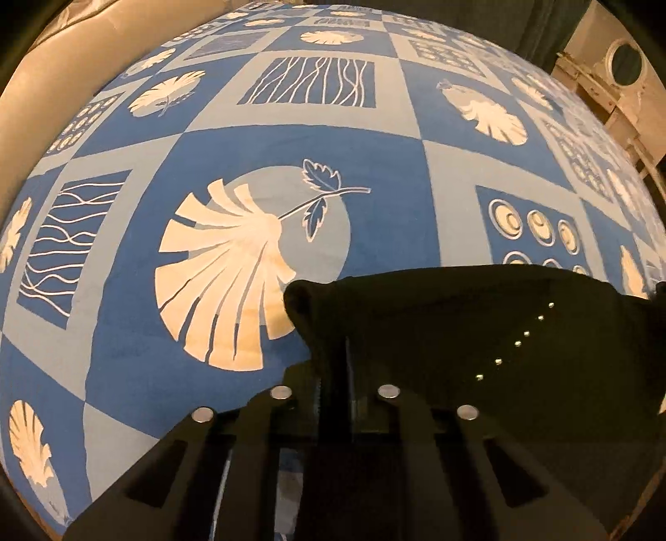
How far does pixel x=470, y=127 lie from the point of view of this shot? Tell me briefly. Roughly 21.5 centimeters from the viewpoint.
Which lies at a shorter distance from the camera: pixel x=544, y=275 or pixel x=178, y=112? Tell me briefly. Pixel x=544, y=275 is nearer.
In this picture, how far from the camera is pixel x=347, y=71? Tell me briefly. That's 25.0 centimeters.
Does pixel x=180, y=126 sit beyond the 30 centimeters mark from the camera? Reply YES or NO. NO
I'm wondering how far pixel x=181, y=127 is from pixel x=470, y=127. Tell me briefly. It comes to 30.7 centimeters.
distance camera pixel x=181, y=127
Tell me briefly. Depth: 19.4 centimeters.
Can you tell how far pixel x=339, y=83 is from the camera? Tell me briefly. Pixel x=339, y=83 sits about 23.3 centimeters away.
